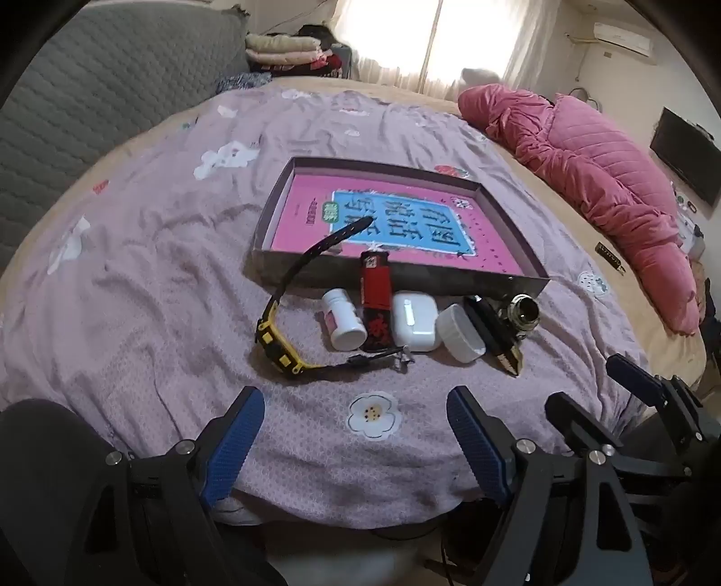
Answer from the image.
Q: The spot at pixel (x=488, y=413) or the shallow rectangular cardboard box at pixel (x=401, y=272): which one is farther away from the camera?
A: shallow rectangular cardboard box at pixel (x=401, y=272)
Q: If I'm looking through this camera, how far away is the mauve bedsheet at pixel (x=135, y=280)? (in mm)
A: 199
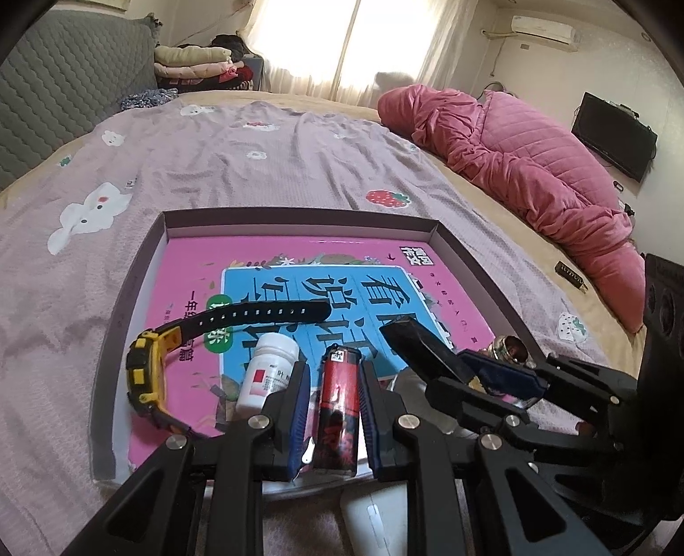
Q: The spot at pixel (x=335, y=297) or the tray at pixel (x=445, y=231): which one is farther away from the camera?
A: tray at pixel (x=445, y=231)
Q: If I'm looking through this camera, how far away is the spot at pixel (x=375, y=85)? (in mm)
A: 2327
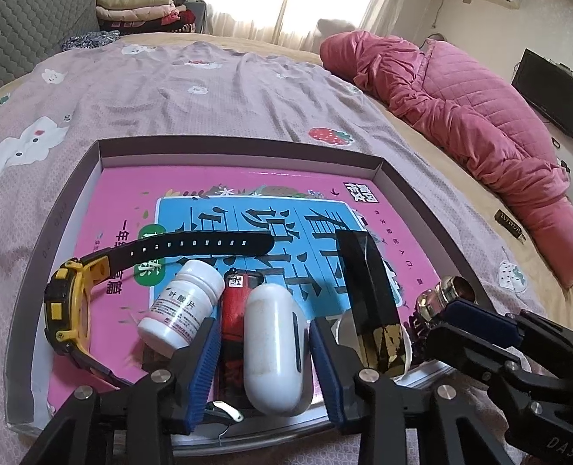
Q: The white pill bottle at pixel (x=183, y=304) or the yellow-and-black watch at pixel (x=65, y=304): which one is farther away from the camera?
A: white pill bottle
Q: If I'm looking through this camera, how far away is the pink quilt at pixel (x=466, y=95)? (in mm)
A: 663
